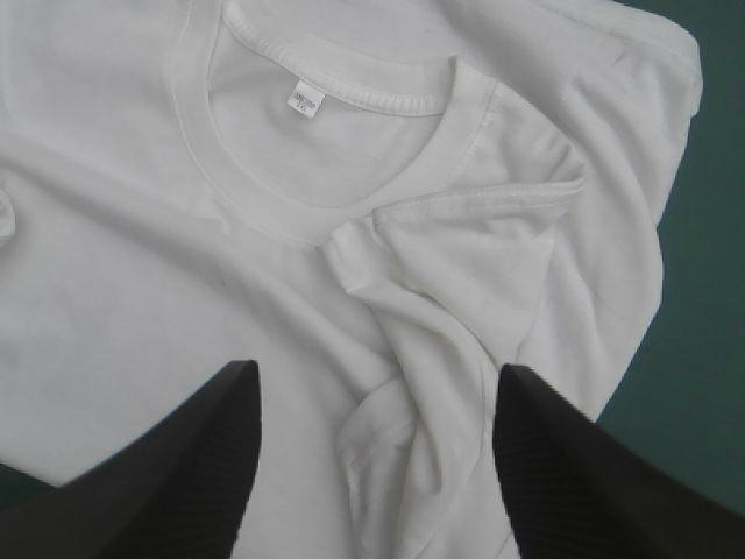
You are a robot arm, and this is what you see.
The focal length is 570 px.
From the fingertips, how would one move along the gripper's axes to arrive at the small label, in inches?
left 1.4; up 1.6; forward 8.6

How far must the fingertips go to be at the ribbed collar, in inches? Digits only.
7.7

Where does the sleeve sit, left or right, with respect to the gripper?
right

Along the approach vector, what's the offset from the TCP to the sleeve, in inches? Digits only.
6.4

